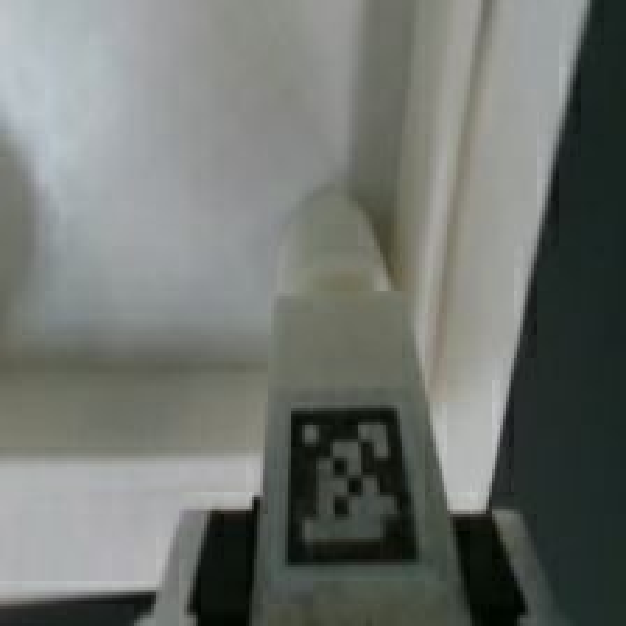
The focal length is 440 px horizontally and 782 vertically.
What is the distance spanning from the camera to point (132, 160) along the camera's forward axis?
12.1cm

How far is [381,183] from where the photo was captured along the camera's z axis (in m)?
0.128

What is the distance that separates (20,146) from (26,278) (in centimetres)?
2.2

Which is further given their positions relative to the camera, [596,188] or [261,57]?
[596,188]

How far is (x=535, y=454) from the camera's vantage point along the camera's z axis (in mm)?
165

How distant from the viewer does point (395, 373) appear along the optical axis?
82 mm

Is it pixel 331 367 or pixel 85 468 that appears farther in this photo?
pixel 85 468

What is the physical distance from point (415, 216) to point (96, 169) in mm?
86

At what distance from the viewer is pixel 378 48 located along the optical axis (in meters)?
0.119

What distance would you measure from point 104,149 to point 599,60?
0.141 m

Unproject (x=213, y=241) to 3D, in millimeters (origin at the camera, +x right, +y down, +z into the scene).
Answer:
(-30, -11, 129)

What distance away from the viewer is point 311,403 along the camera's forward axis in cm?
7.9

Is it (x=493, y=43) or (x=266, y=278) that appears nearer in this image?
(x=493, y=43)

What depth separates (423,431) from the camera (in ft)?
0.247

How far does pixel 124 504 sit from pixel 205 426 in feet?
0.079

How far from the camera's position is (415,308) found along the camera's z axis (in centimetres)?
11.3

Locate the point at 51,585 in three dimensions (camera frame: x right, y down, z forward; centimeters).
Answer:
(-7.6, 4.5, 12.6)

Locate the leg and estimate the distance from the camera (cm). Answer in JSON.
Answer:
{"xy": [347, 392], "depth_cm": 8.0}
